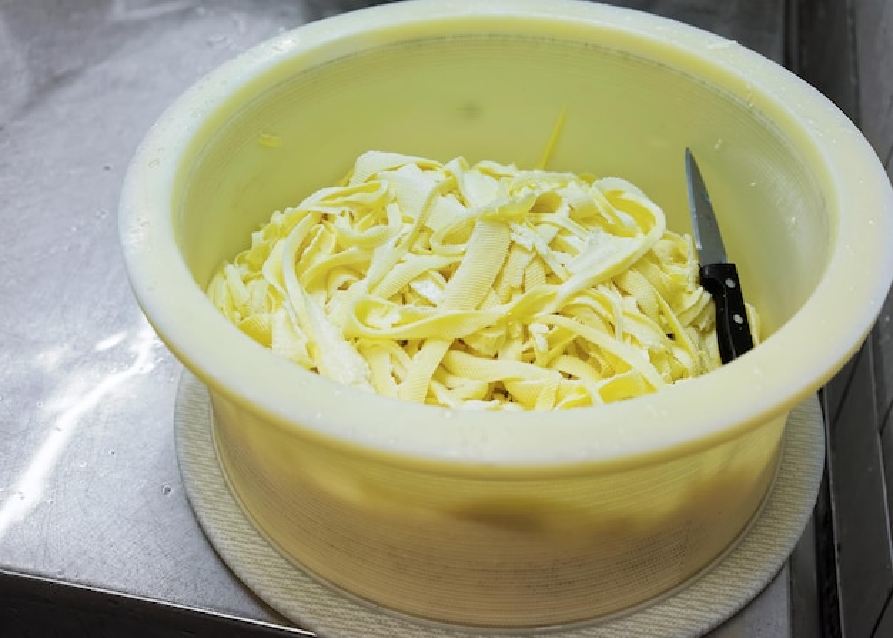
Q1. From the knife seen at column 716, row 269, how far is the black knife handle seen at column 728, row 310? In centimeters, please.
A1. 4.6 centimeters

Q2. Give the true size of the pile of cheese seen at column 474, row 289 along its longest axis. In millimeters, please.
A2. 400 millimeters

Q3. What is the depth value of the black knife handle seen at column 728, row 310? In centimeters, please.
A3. 116.9 centimeters

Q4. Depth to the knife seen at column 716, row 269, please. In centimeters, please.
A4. 119.9 centimeters

